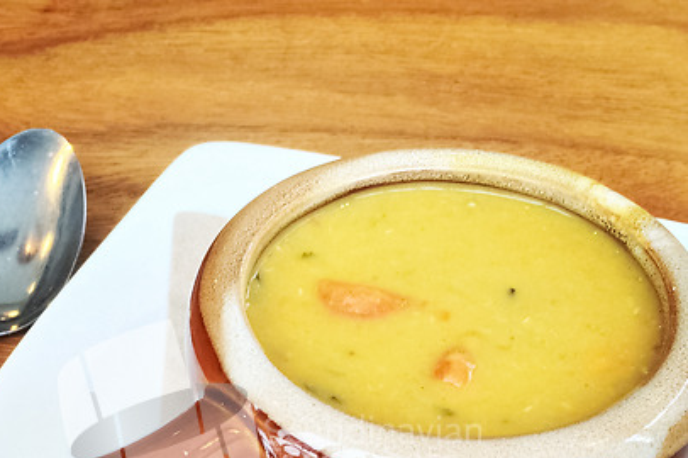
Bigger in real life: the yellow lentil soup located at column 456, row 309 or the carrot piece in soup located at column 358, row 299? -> The yellow lentil soup
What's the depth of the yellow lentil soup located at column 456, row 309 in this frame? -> Approximately 0.422 m
